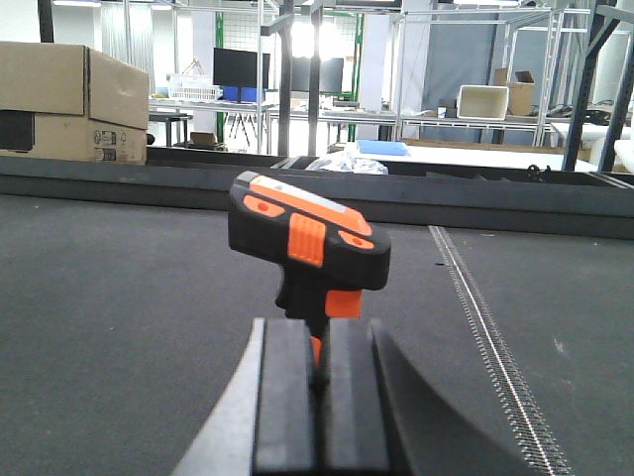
camera-nearest of the pale stitched strip at <485, 338> and the scanner gun at <308, 243>: the scanner gun
Distance (the scanner gun at <308, 243>, the pale stitched strip at <485, 338>): 30.4cm
point <26, 295>–point <603, 383> distance: 58.5cm
point <196, 364> observed depth: 43.0cm
distance camera to point <26, 295>: 54.7cm
